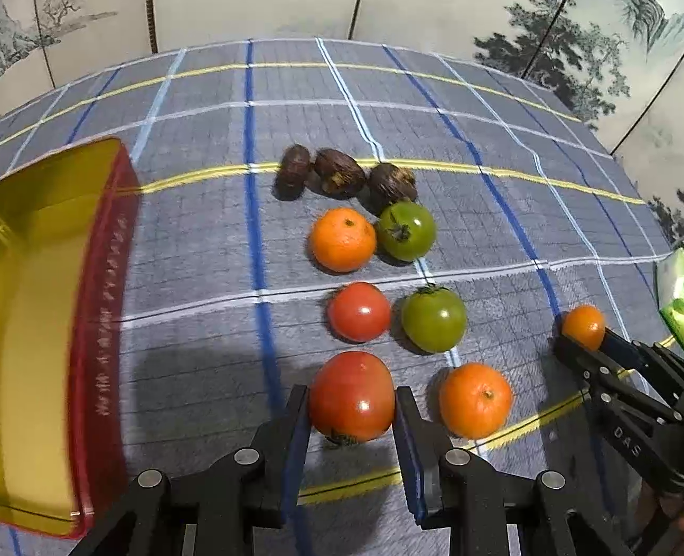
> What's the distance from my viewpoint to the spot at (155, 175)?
218 millimetres
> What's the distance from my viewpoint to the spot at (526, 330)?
197 millimetres
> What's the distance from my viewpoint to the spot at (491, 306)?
202 millimetres
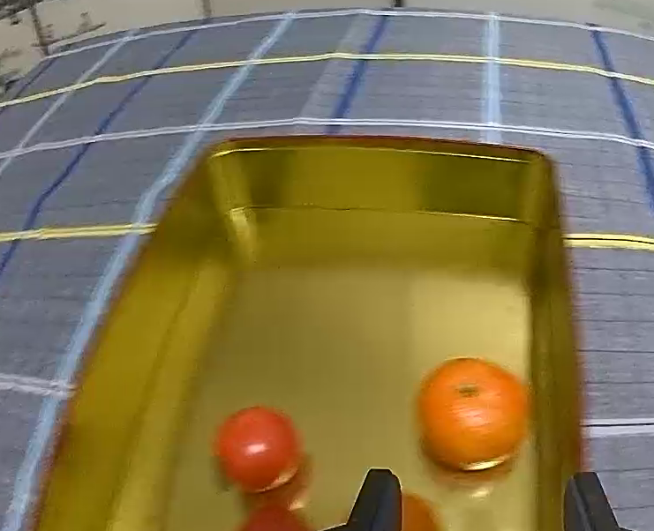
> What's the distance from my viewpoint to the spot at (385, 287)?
257 millimetres
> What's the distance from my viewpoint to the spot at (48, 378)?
253 millimetres
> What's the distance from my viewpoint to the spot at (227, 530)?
188 millimetres
